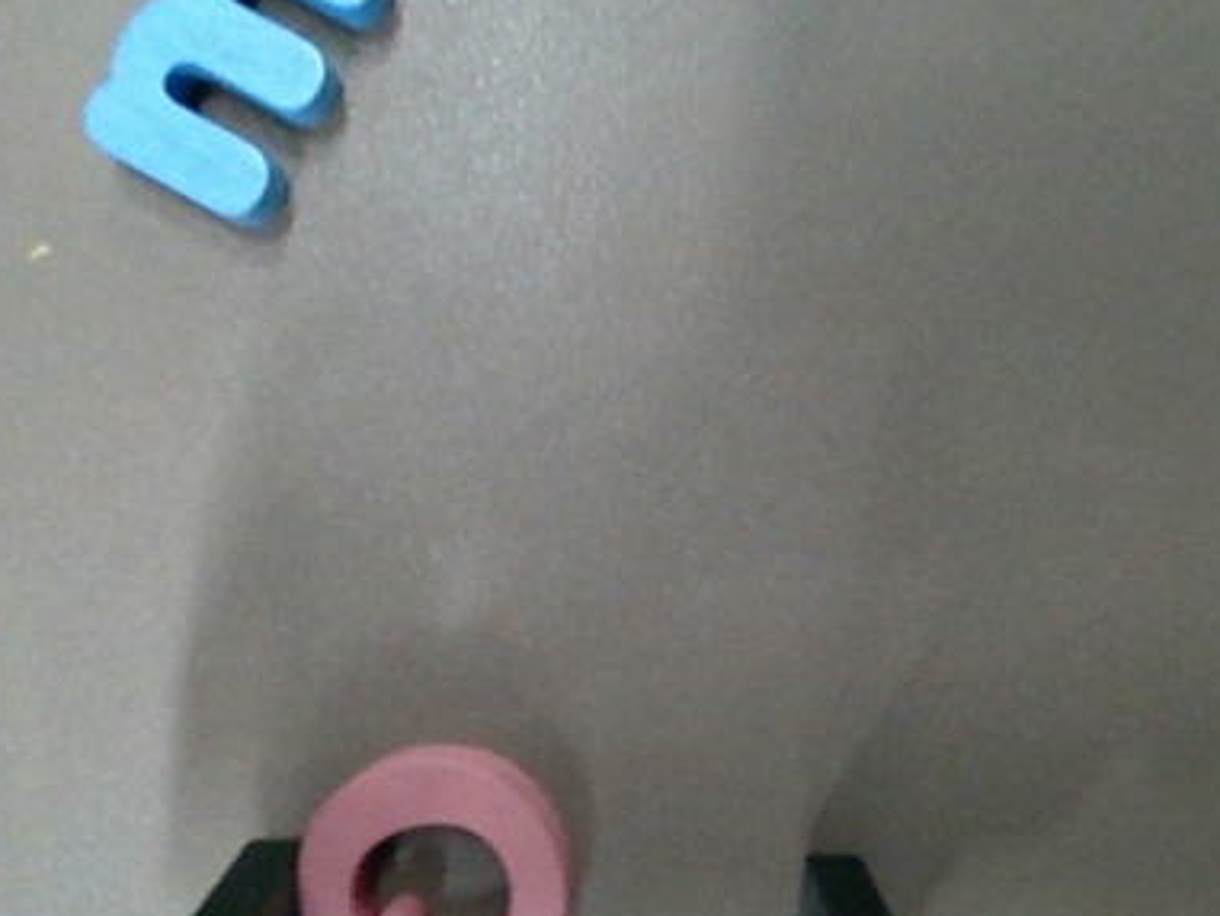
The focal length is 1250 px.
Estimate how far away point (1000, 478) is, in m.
0.148
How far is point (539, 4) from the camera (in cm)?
14.9
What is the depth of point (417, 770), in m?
0.144
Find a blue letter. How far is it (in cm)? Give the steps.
Pixel: (238, 49)
Edge pixels: (149, 1), (335, 101)
Apparent span = √((335 − 149)² + (101 − 1)²) = 211 px
Physical span ≈ 2.4 cm
Distance from the camera = focal length × physical span / apparent span = 1250 × 2.4 / 211 = 14.2 cm
